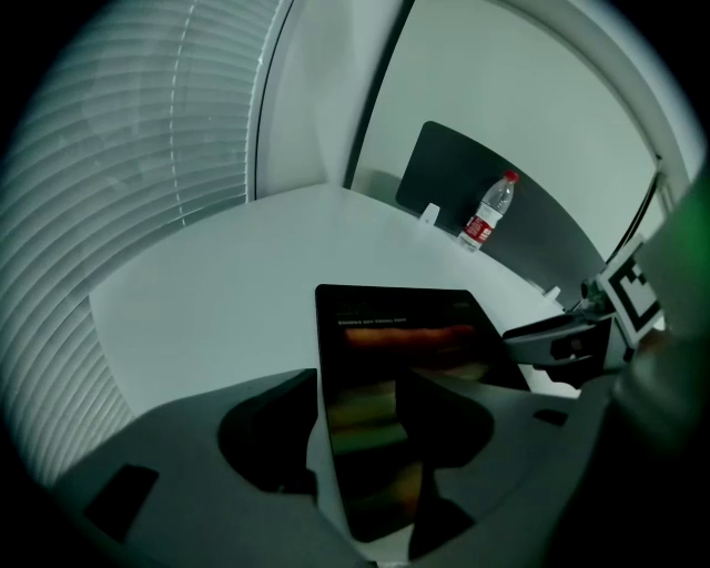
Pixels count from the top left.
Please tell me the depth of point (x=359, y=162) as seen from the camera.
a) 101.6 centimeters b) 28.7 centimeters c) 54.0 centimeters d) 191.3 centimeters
c)
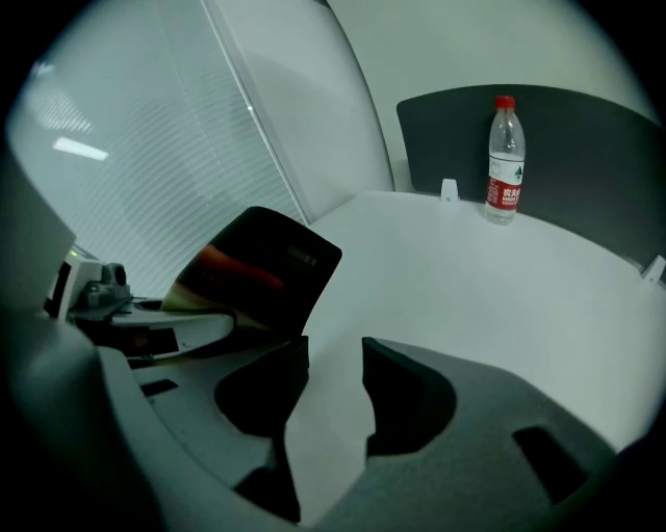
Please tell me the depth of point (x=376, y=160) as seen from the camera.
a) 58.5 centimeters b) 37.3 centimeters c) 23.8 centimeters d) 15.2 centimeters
a)
